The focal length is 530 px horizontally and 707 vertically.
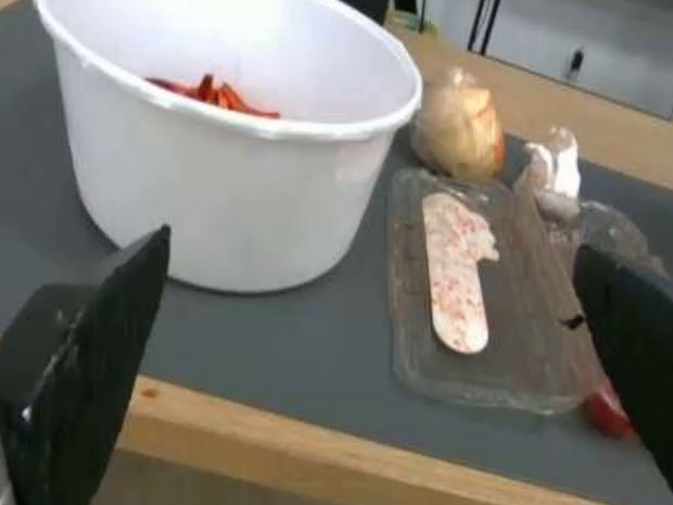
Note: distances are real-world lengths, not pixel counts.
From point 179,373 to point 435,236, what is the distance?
206 mm

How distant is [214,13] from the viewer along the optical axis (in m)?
0.397

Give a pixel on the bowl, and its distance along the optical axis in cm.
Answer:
(228, 116), 22.7 cm

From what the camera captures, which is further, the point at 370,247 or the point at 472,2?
the point at 472,2

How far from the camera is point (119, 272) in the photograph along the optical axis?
0.335ft

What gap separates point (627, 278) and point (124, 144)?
21.5cm

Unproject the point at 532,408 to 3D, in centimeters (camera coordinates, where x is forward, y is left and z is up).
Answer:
(29.6, -11.0, -6.6)

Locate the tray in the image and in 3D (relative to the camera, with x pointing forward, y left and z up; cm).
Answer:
[483,291], at (36.1, -10.0, -2.0)

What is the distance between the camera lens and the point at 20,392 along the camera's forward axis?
0.074m

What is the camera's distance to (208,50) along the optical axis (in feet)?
1.313

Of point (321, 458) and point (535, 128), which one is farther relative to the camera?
point (535, 128)

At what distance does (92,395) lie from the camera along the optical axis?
0.295 feet

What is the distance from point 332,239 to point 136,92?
0.432ft

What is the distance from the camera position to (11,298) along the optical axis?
24.9 cm

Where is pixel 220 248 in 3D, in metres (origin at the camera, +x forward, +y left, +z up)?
(0.276, 0.061, 0.002)

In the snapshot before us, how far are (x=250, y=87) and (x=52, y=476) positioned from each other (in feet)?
1.164

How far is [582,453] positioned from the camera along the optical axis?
11.45 inches

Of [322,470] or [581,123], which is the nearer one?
[322,470]

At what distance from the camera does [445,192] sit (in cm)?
43.9
